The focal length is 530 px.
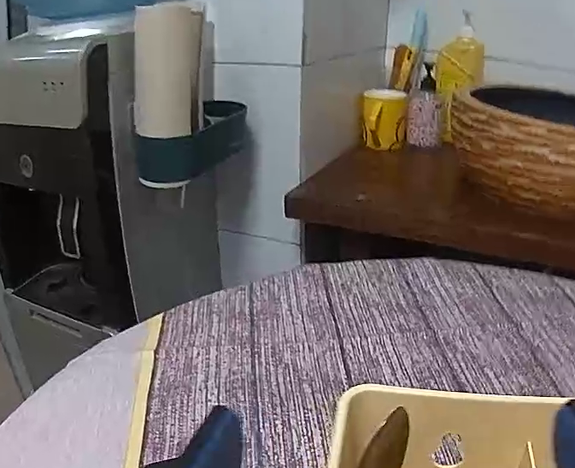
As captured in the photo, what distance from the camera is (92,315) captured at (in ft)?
2.582

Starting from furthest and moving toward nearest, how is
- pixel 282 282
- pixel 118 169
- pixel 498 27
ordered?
pixel 498 27, pixel 118 169, pixel 282 282

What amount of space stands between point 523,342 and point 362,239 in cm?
37.5

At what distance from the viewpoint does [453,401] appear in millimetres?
171

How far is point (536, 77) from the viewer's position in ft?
3.104

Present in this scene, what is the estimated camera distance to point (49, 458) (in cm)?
32.8

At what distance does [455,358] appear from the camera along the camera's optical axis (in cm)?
41.7

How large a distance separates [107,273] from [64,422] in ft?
1.240

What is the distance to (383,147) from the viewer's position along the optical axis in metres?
0.977

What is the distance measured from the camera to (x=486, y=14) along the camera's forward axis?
946 millimetres

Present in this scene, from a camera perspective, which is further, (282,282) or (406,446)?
(282,282)

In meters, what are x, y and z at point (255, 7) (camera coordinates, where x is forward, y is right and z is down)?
(0.751, -0.060, -0.344)

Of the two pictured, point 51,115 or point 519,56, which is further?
point 519,56

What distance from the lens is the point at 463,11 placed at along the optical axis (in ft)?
3.100

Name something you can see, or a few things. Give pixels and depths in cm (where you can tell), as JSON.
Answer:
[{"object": "water dispenser", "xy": [81, 144]}, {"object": "woven basin", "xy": [568, 161], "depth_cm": 60.0}, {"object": "purple tablecloth", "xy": [397, 332], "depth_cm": 45.4}]

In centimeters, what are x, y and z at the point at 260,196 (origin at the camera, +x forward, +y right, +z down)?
(88.0, -4.7, -6.3)

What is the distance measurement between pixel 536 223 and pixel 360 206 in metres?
0.249

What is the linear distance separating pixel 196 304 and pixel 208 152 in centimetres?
25.8
